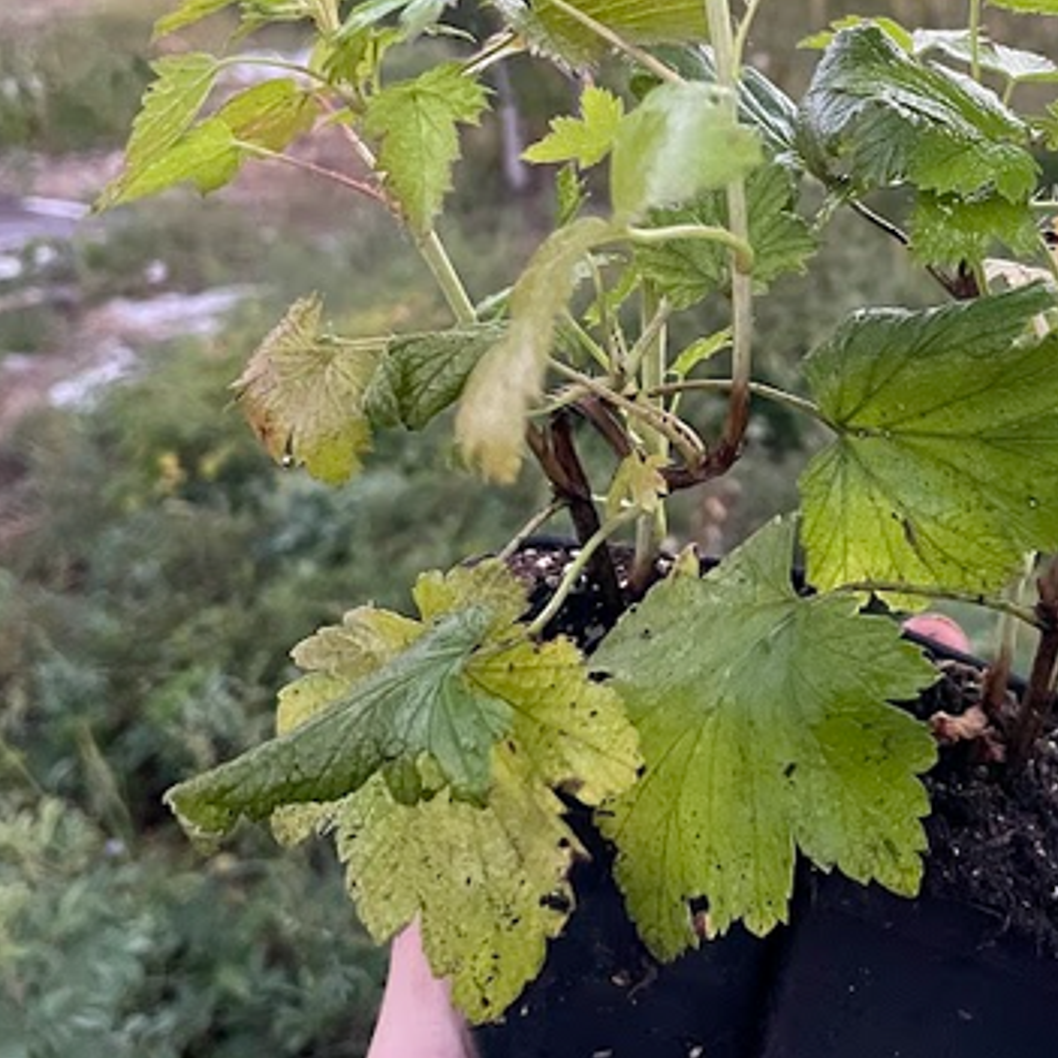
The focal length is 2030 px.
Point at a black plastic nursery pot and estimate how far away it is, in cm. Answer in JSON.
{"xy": [622, 1008], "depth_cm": 36.1}
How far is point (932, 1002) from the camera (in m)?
0.34
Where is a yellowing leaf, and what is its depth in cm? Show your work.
Location: (438, 773)
Endpoints: (360, 610), (535, 972)
Size in the image = √((535 - 360)² + (972 - 610)²) = 402 px
Physical size ≈ 5.9 cm
Distance = focal length · physical size / size in the image = 2030 · 5.9 / 402 = 29.8 cm
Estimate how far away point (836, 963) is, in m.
0.34
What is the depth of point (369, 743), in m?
0.28
